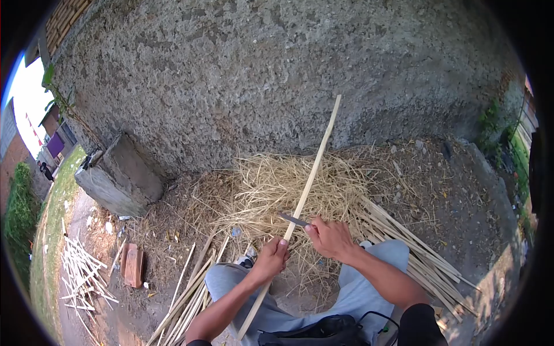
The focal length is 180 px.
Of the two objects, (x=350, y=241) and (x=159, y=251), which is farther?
(x=159, y=251)

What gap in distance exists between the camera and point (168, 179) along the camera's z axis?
3.984 feet

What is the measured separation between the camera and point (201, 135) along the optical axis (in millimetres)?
975

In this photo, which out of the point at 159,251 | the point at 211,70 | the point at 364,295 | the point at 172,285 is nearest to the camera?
the point at 364,295

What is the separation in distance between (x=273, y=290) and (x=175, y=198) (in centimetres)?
86.0

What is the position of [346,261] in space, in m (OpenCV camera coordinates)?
(0.174, 0.204, 0.350)

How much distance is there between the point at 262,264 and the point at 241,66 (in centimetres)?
77.0

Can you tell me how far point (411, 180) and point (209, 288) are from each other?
1.256 m

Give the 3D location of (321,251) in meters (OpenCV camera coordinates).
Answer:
(0.120, 0.185, 0.380)

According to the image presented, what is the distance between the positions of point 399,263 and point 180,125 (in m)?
1.120

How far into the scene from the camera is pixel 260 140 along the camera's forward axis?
3.398 feet

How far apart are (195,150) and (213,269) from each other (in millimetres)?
817

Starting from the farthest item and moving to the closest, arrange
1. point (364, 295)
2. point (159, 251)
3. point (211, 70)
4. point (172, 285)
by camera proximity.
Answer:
point (159, 251)
point (172, 285)
point (211, 70)
point (364, 295)

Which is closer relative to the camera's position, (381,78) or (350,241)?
(350,241)

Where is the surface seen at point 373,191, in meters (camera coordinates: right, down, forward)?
(0.624, 0.114, 0.954)

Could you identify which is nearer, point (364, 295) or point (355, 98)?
point (364, 295)

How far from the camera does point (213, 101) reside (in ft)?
2.626

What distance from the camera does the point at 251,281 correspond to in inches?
13.11

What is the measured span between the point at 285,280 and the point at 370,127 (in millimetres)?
1044

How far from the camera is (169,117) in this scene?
0.832m

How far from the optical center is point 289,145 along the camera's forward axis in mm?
1073

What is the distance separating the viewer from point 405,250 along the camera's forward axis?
0.346 m

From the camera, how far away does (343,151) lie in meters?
1.103
